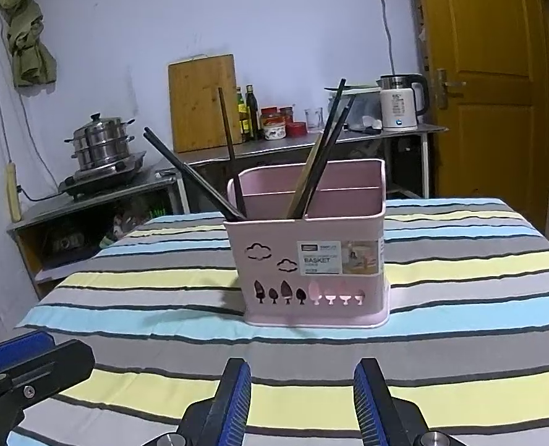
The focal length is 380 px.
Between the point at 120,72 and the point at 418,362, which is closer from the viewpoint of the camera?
the point at 418,362

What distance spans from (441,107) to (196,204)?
1.177 m

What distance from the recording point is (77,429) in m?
0.253

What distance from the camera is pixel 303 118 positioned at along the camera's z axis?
5.838ft

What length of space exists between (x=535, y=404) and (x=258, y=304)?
0.870ft

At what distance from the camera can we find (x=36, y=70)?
1.436 meters

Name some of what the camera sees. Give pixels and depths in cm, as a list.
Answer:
- stacked steamer pot (100, 141): 139.0 cm
- yellow-brown door (481, 46): 147.0 cm
- white kettle (400, 105): 141.0 cm
- wooden cutting board (201, 105): 167.6 cm
- steel counter (302, 141): 151.7 cm

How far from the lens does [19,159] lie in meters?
1.415

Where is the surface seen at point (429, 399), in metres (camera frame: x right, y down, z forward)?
(0.112, 0.125, 0.236)

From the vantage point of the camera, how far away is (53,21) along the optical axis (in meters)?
1.462

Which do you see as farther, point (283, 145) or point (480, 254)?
point (283, 145)

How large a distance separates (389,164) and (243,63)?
873 mm

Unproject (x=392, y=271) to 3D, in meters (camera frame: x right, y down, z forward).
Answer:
(0.137, 0.055, 0.425)

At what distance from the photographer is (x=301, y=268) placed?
33.7 cm

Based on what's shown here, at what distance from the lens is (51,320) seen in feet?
1.409

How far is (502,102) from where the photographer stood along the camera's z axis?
1.571 meters

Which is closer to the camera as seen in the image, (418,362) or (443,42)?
(418,362)

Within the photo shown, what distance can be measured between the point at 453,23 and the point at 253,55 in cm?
93.8
